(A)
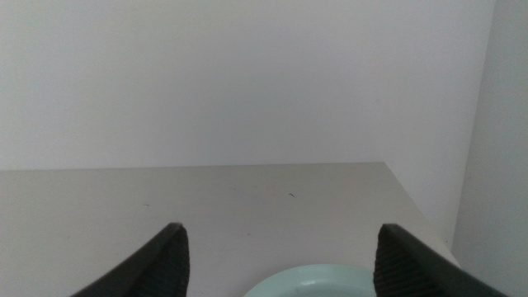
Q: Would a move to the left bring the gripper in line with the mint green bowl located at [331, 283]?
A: No.
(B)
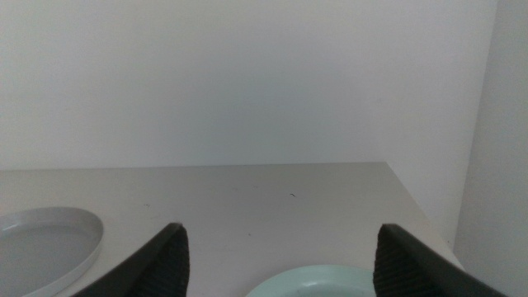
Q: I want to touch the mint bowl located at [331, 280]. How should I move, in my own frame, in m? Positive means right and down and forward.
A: [+0.058, +0.176, +0.198]
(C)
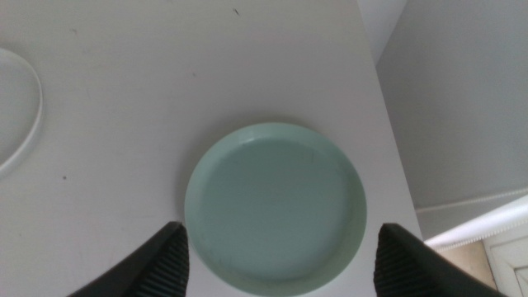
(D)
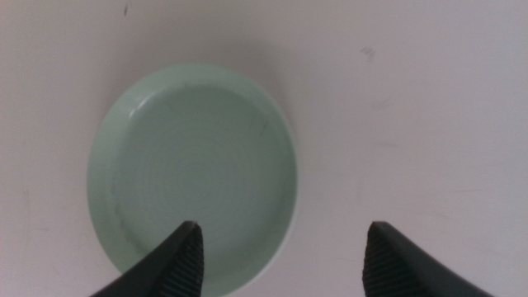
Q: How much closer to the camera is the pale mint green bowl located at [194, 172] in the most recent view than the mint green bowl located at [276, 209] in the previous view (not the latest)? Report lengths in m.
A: 0.078
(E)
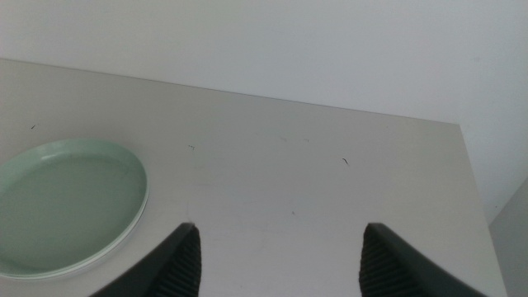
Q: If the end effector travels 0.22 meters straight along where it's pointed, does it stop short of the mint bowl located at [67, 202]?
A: Yes.
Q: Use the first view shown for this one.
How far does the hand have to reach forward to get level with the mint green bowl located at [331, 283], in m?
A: 0.197
